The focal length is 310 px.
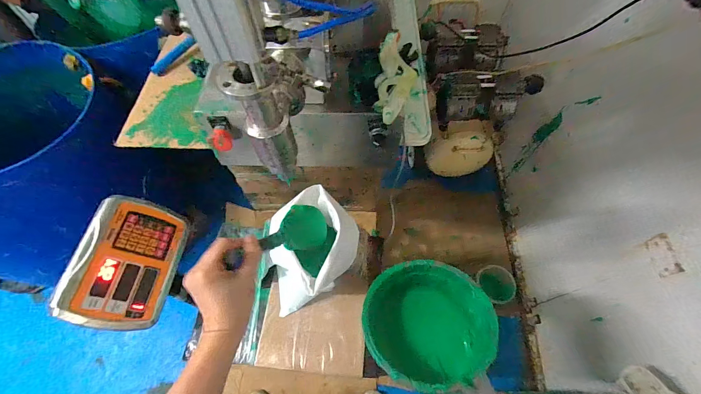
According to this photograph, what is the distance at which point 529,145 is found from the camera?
1225mm

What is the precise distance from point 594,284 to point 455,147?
0.631 m

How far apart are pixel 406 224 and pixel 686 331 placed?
882mm

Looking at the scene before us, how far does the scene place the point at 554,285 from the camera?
1.079 metres

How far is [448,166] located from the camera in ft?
4.265

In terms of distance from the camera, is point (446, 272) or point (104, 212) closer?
point (446, 272)

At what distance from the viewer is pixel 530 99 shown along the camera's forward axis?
1171 mm

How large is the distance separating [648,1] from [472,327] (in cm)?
86.2

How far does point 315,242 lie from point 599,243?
0.845 meters

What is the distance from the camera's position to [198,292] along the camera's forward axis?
0.335 meters

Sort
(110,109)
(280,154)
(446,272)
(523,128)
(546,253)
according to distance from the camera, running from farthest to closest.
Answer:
(523,128), (546,253), (110,109), (446,272), (280,154)

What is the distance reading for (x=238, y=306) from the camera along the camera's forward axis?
0.354 m

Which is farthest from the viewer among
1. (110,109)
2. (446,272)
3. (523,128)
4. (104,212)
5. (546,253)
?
(523,128)

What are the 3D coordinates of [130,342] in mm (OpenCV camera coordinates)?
(-796, 527, 1132)

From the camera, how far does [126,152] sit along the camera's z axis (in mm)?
967

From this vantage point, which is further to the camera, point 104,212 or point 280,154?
point 104,212

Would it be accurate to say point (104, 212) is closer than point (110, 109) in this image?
Yes

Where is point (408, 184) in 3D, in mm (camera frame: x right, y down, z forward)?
(259, -57, 1401)

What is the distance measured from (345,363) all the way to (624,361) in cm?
73.9

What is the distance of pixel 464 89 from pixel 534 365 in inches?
39.21

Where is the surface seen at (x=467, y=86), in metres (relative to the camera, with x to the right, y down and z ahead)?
(0.399, -0.376, 1.063)

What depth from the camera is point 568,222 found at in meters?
1.036

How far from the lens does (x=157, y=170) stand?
100.2 cm
